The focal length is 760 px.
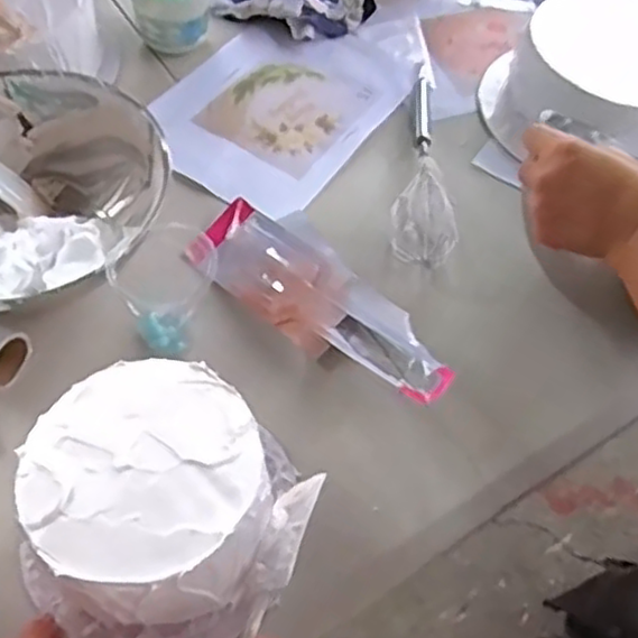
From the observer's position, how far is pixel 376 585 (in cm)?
55.0

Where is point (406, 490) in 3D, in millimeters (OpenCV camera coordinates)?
(67, 131, 587)

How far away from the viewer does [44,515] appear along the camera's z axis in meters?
0.471

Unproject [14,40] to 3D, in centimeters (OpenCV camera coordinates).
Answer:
(-29.6, -27.1, 72.3)

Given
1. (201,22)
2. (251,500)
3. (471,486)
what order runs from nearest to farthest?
(251,500) → (471,486) → (201,22)

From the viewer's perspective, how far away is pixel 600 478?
4.762ft

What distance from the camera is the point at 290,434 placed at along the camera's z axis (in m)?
0.612

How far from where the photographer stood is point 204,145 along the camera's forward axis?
77.6 cm

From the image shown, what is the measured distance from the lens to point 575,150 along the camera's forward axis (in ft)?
1.636

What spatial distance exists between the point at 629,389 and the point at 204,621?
383 mm

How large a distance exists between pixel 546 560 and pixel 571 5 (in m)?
0.910

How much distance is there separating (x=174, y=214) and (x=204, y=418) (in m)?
0.261

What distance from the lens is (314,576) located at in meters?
0.545

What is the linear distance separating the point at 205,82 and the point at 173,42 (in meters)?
0.059

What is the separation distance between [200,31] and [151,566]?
604mm

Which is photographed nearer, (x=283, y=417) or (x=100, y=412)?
(x=100, y=412)

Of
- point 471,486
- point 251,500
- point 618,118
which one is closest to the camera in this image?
point 251,500

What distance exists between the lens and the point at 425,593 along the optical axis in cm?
127.4

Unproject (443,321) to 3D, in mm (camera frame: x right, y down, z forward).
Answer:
(110, 1, 673)

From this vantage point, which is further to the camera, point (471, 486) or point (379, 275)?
point (379, 275)

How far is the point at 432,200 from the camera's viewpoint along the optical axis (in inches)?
27.58

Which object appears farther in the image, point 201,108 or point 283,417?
point 201,108

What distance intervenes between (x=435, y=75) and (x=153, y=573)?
2.102 feet
